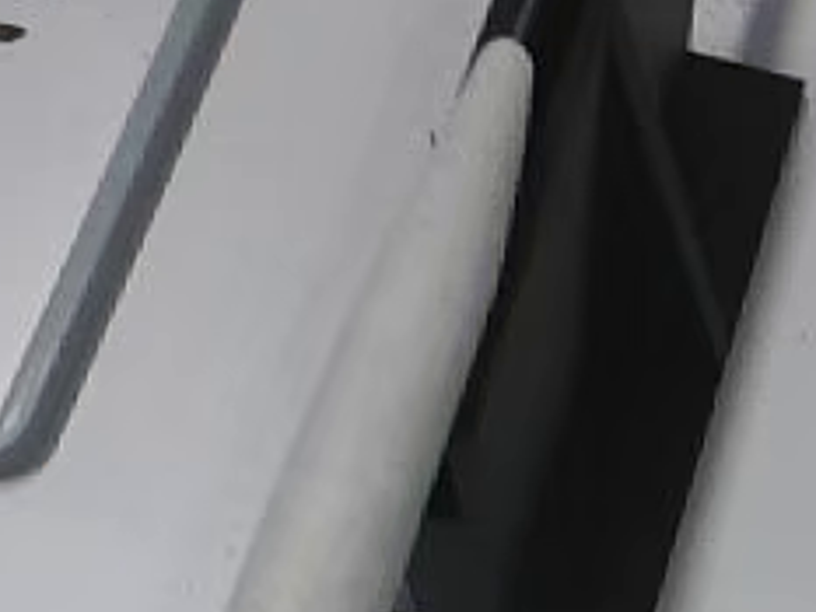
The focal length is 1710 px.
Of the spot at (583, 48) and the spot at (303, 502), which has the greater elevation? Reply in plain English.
The one that's higher is the spot at (303, 502).
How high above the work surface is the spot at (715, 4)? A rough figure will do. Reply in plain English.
The spot at (715, 4) is 0 centimetres above the work surface.
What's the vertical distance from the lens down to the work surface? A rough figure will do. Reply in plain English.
The camera is 36 centimetres above the work surface.
